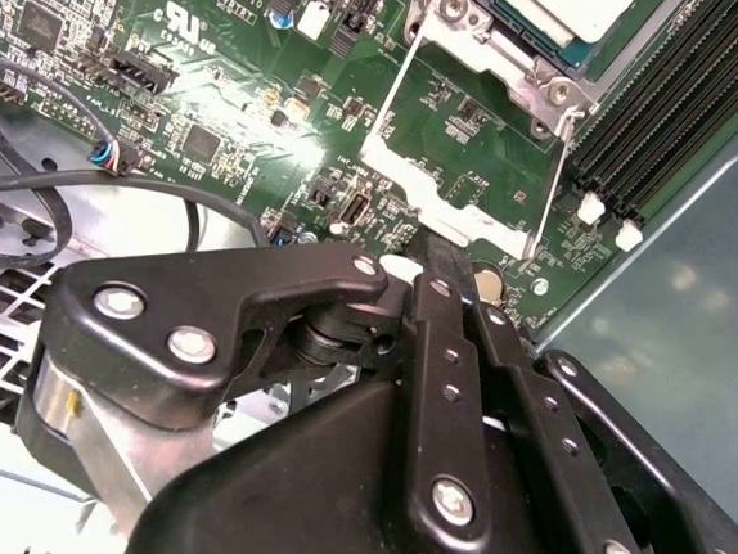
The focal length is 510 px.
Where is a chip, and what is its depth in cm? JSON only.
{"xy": [201, 145], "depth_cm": 18.5}
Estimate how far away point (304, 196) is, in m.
0.197
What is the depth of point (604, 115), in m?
0.182
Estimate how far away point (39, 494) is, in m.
0.163
